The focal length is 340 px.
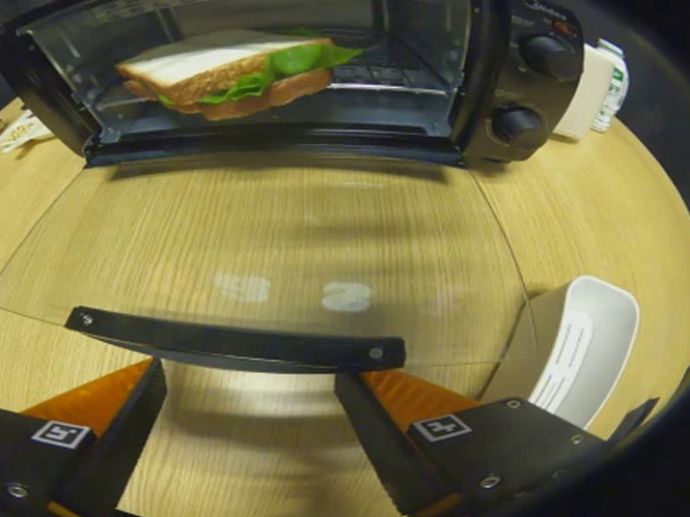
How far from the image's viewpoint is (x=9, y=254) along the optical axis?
0.17 m

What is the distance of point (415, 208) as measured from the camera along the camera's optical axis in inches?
8.25

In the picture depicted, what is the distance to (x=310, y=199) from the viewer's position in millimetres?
204

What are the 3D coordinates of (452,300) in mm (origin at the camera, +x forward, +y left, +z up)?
(184, -62, -27)

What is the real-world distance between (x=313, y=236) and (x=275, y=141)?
8.3cm

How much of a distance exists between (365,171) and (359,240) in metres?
0.06

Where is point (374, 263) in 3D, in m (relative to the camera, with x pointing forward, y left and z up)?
(0.190, -0.017, -0.003)

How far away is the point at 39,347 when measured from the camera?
0.461 feet

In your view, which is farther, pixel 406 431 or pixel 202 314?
pixel 202 314

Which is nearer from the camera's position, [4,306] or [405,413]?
[405,413]

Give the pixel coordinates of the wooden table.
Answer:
[611, 206]

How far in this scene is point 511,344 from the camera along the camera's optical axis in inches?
6.81

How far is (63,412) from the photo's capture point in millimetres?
69

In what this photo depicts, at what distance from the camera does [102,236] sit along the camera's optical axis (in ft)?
0.59

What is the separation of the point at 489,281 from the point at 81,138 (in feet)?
1.04

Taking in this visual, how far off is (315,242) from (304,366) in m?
0.09

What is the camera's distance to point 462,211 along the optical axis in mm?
213
